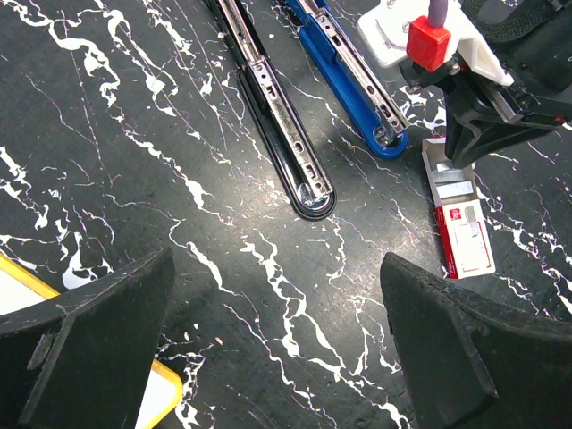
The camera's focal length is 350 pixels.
Say the depth of point 324,218. I need it in centimetres. 32.5 cm
Find how much deeper point 457,264 is than point 512,131 in this image. I need it in centimetres. 5.9 cm
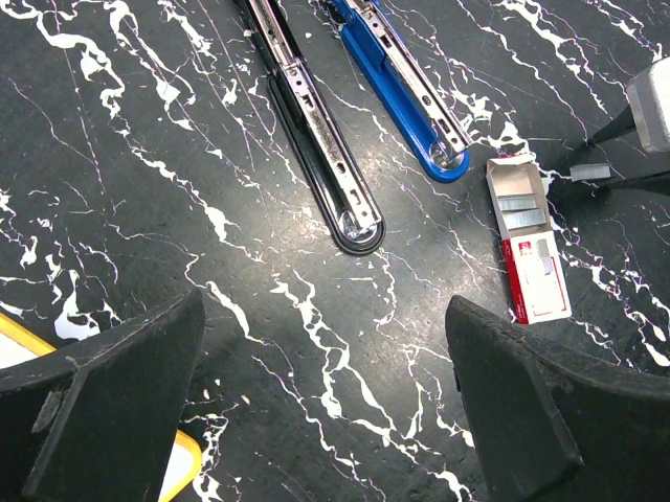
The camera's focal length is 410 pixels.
Say the depth of point 34,206. I need it in centimetres. 29.9 cm
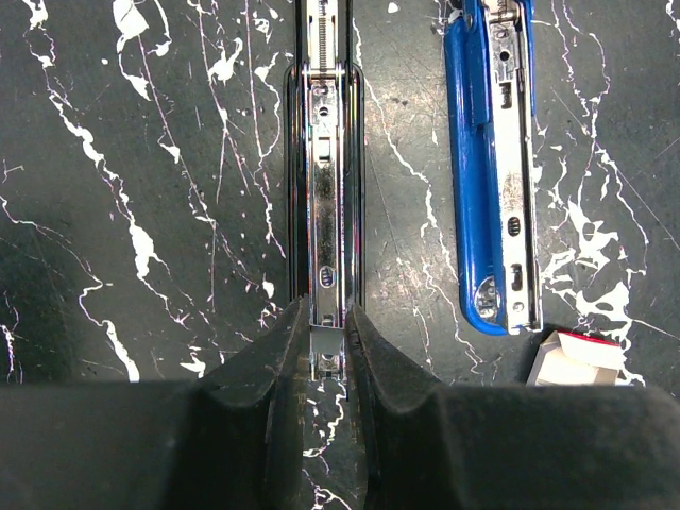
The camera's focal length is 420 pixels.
Say the depth of point 64,69. I need it in centimetres. 19.6 cm
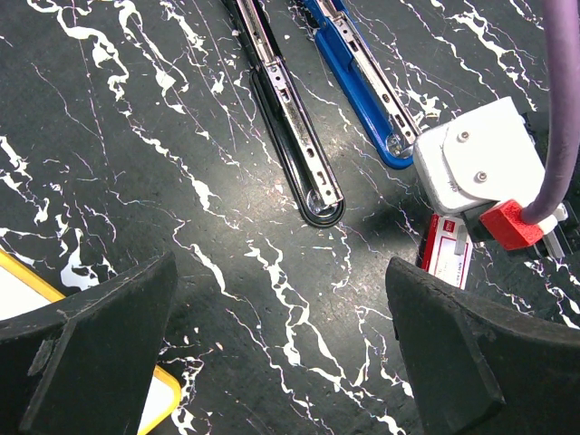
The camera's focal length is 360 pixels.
Say the depth of point 34,404. I need it in centimetres. 6.7 cm
